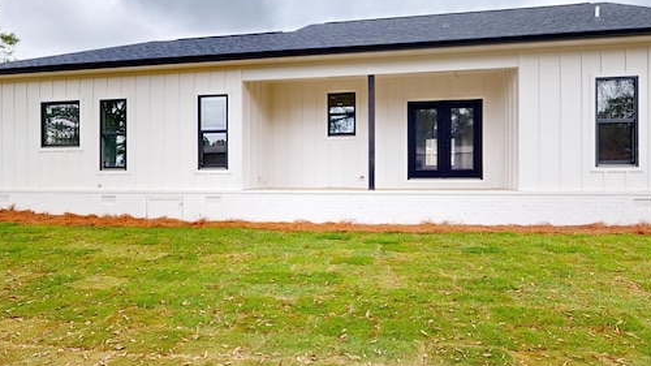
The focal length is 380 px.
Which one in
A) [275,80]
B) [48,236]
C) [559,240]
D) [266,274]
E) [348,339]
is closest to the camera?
[348,339]

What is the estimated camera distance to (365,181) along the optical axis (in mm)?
9392

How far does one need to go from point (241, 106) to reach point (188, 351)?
20.9 ft

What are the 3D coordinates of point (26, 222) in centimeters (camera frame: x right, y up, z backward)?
(-609, -79, -821)

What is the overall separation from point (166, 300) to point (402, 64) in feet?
19.9

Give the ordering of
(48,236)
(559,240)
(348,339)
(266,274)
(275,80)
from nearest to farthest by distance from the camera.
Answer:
1. (348,339)
2. (266,274)
3. (559,240)
4. (48,236)
5. (275,80)

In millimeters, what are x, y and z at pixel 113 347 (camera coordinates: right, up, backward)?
(-1458, -1133, -2763)

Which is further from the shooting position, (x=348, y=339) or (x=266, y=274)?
(x=266, y=274)

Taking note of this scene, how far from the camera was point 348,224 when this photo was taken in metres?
7.53

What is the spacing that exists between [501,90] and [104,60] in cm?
899

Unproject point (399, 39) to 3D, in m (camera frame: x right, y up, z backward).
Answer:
(1.54, 2.98, -7.86)

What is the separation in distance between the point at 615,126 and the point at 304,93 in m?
6.68

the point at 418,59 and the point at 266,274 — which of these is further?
the point at 418,59

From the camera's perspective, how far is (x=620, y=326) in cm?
281

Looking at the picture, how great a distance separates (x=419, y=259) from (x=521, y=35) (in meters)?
4.75

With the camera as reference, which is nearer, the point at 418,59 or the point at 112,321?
the point at 112,321

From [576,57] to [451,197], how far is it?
3.43 meters

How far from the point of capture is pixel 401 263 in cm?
470

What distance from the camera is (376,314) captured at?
10.4 feet

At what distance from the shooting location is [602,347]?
8.24 feet

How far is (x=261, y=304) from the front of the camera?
350cm

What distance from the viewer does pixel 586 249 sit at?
5.11m

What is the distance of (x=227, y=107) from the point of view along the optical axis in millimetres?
8459
